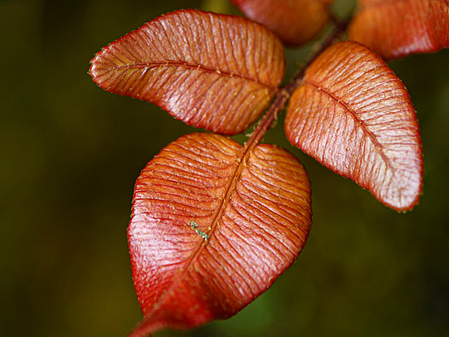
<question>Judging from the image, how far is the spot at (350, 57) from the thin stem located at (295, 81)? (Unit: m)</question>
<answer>I'd say 0.012 m.</answer>
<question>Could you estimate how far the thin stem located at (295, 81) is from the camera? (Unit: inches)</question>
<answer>That's 5.3 in.</answer>
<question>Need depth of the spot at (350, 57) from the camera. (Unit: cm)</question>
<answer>Somewhere near 12.7 cm.</answer>
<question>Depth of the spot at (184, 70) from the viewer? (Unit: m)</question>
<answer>I'd estimate 0.128 m.</answer>
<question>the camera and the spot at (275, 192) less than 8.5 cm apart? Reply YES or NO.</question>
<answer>NO</answer>
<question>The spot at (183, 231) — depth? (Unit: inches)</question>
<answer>Looks like 4.7 in.</answer>
